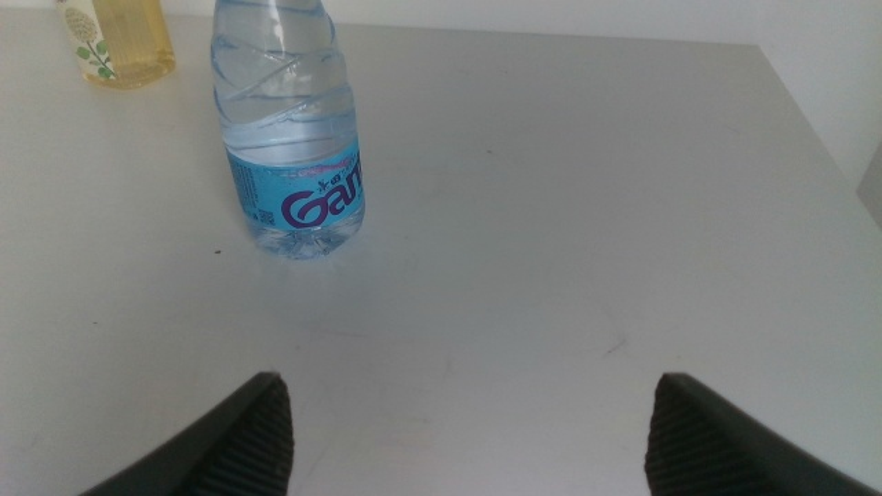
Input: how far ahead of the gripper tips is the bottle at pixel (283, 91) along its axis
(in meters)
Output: Approx. 0.180 m.
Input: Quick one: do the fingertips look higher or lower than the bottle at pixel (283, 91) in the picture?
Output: The fingertips are lower in the picture.
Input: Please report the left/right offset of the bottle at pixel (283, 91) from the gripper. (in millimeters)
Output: Estimate: 77 mm left.
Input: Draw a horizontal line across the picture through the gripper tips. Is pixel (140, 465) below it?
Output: Yes.
